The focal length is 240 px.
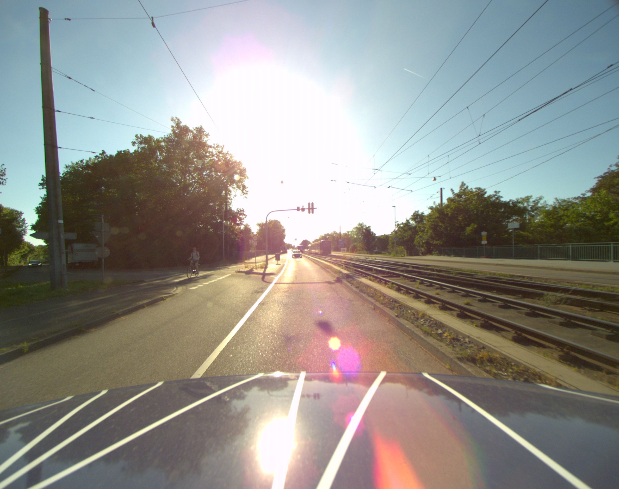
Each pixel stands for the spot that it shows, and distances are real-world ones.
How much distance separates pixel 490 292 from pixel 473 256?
90.1 ft

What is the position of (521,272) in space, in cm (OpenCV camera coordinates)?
(1105, 150, 1263)

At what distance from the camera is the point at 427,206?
4306 centimetres

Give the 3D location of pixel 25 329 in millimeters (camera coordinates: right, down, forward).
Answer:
(-6310, 1879, 5024)

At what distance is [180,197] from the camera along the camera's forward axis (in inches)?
1085

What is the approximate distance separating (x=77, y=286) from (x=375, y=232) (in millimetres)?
54569

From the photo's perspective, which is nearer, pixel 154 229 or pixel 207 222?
pixel 154 229

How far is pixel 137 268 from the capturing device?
27266mm

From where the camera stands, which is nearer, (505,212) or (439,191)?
(505,212)

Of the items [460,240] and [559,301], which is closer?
[559,301]

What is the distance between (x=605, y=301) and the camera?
20.8 ft

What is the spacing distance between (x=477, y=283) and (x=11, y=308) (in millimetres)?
15714

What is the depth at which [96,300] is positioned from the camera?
8.15 meters

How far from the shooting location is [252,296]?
867cm

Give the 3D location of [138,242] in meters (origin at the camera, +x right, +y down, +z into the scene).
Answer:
(-20.50, -0.22, 27.79)

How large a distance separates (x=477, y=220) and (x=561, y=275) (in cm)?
2089

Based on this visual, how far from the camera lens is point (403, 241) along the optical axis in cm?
5011

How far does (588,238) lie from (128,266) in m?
49.2

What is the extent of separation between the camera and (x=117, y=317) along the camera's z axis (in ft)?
18.7

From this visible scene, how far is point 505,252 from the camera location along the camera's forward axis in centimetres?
3013

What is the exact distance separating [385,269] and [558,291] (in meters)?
9.21

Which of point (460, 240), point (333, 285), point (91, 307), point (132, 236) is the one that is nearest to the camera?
point (91, 307)

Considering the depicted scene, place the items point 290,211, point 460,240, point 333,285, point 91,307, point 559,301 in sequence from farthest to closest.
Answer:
point 460,240
point 290,211
point 333,285
point 91,307
point 559,301
